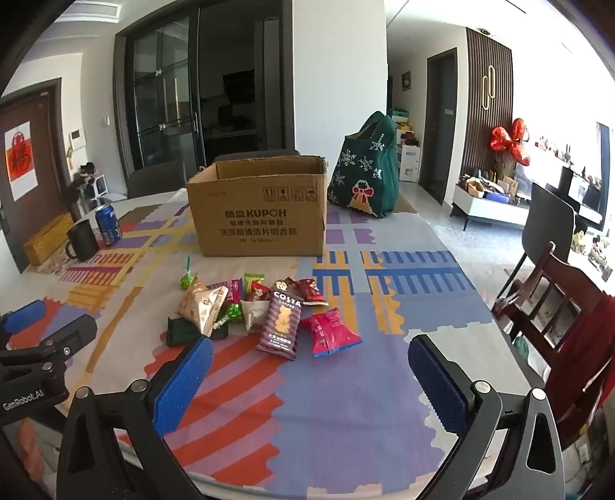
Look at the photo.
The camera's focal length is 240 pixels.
nearer the camera? the spot at (x=441, y=322) or the spot at (x=449, y=89) Answer: The spot at (x=441, y=322)
What's the distance from my viewpoint to the spot at (x=213, y=97)? Answer in cm. Answer: 273.6 cm
the depth at the spot at (x=331, y=398)? Answer in cm. Answer: 20.6 cm
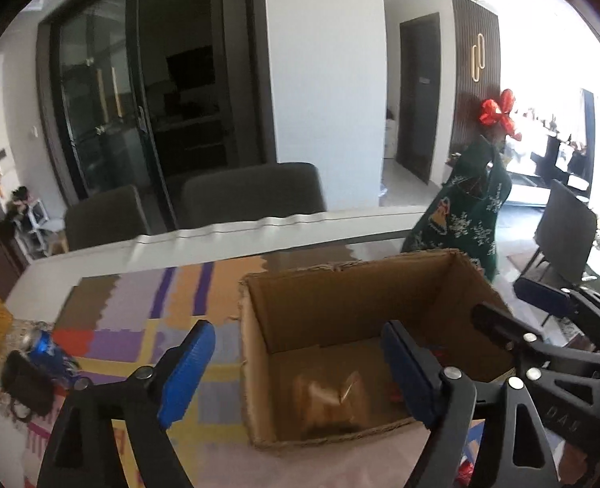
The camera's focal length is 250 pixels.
nearer the camera? the spot at (x=103, y=172) or the spot at (x=192, y=312) Answer: The spot at (x=192, y=312)
What's the distance from my viewpoint to the spot at (x=344, y=99)? Answer in cm. Answer: 106.4 cm
the depth at the spot at (x=161, y=135)? Answer in cm. Answer: 227.0 cm
